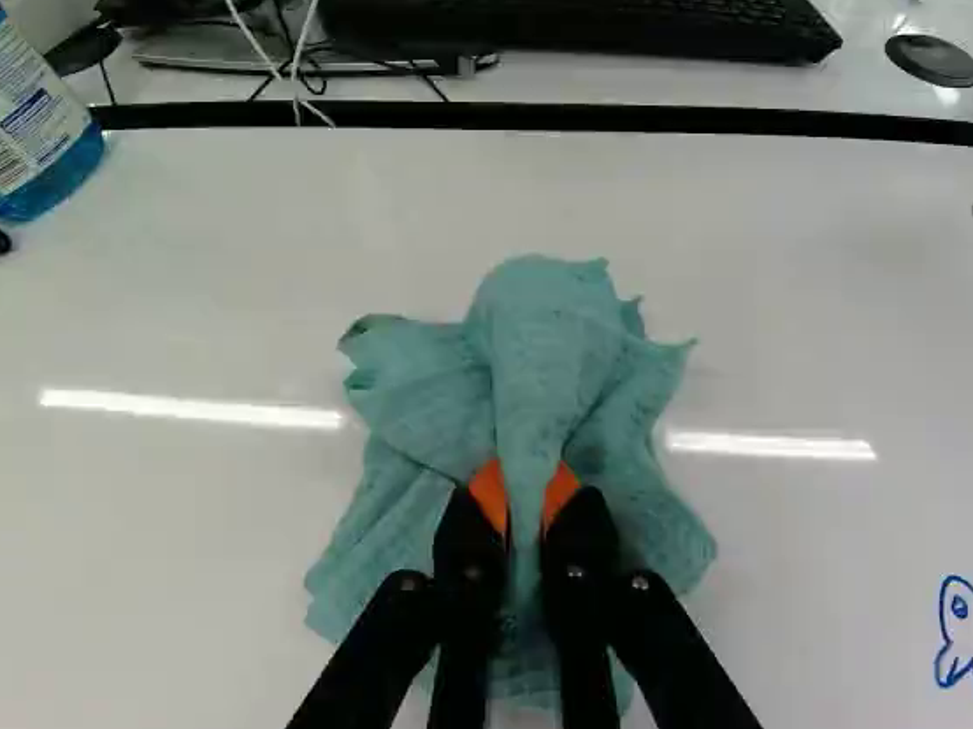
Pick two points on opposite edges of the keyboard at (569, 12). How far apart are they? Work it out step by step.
True span: about 43.7 cm
Edge pixels: (322, 5), (824, 20)
Span in pixels = sqrt((824 - 322)^2 + (20 - 5)^2) = 502 px
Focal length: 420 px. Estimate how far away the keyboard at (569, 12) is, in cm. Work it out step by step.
Distance = focal length * true span / span in pixels = 420 * 43.7 / 502 = 36.6 cm
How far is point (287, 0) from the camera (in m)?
0.335
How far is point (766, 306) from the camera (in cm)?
26.0
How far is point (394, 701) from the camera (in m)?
0.111
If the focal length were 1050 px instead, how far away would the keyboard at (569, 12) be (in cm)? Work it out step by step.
Distance = focal length * true span / span in pixels = 1050 * 43.7 / 502 = 91.4 cm
